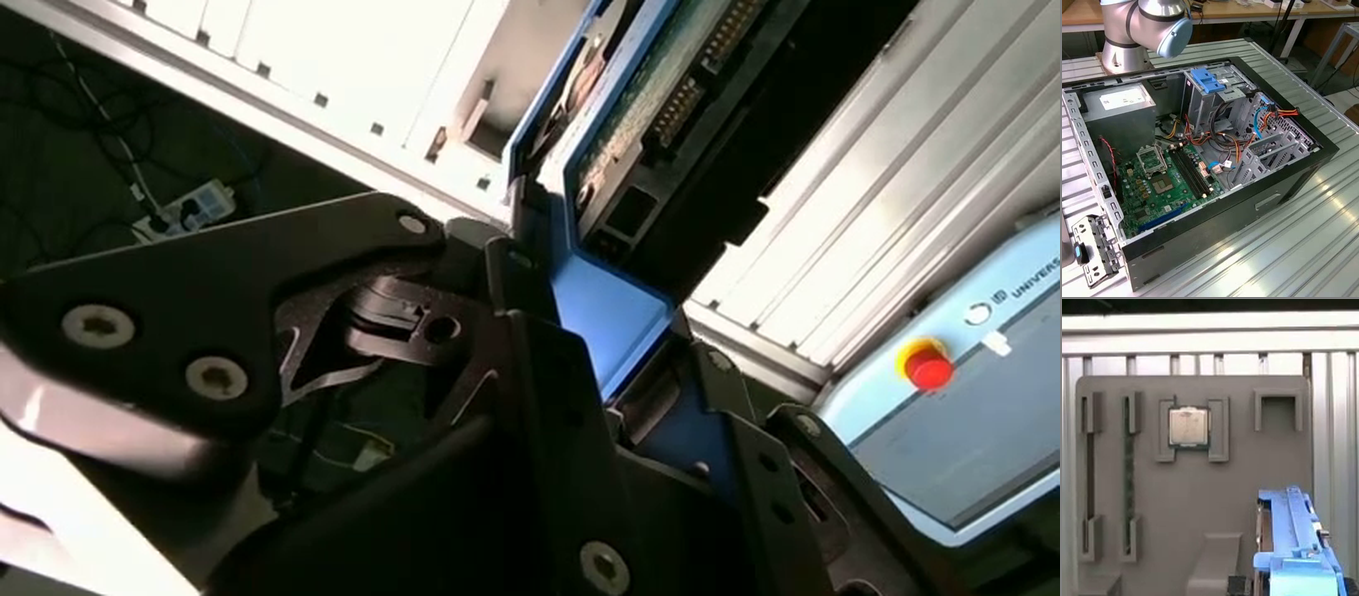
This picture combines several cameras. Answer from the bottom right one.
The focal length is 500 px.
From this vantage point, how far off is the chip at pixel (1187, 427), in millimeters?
About 434 mm.
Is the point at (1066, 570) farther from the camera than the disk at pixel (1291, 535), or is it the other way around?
The farther one is the point at (1066, 570).
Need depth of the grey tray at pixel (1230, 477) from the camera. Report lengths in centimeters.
That's 44.5 cm.
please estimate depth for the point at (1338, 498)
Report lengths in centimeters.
It's about 44.6 cm away.
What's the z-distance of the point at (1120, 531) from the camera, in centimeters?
Somewhere near 44.5 cm.
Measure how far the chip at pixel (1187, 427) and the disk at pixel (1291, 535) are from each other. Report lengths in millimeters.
It's about 264 mm.
